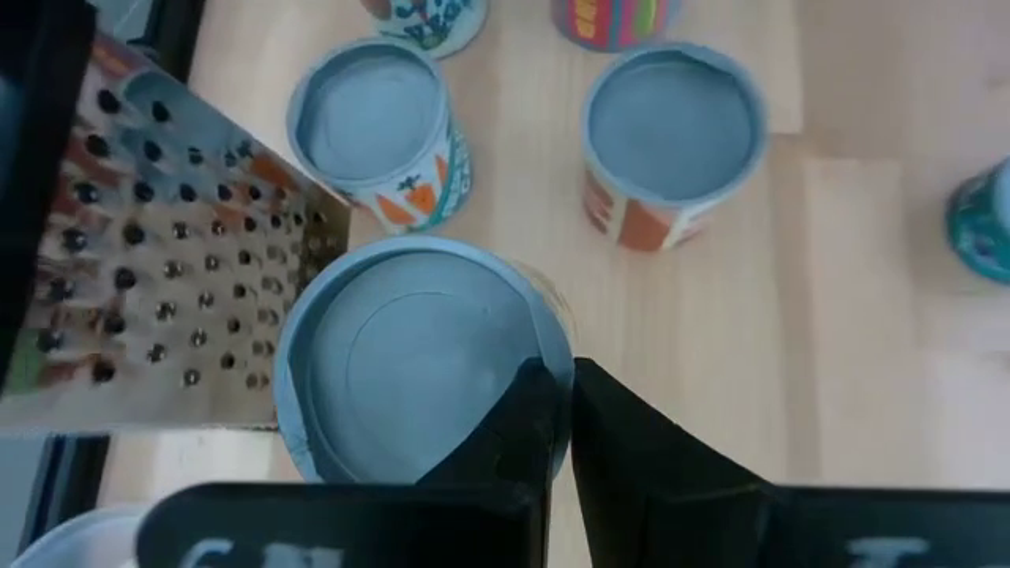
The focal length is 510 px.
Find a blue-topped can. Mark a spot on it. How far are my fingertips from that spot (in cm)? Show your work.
Where the fingertips would meet: at (556, 379), depth ≈ 11.0 cm
Blue-topped can: at (980, 199), depth ≈ 23.9 cm
Forward = object depth - fingertip depth = 23.9 - 11.0 = 12.9 cm
Right of the fingertips ≈ 21.2 cm
Down from the fingertips ≈ -6.2 cm
Total distance = √(forward² + right² + down²) = √(12.9² + 21.2² + (-6.2)²) = 25.6 cm
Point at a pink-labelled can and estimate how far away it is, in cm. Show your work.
Position in the image: (608, 24)
Edge pixels: (557, 26), (668, 26)
Size in pixels = 668 - 557 = 111 px
Physical size ≈ 5.4 cm
Distance = focal length × physical size / size in pixels = 510 × 5.4 / 111 = 24.8 cm
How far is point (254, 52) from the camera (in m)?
0.329
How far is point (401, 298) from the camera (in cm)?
12.0
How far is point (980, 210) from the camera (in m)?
0.239
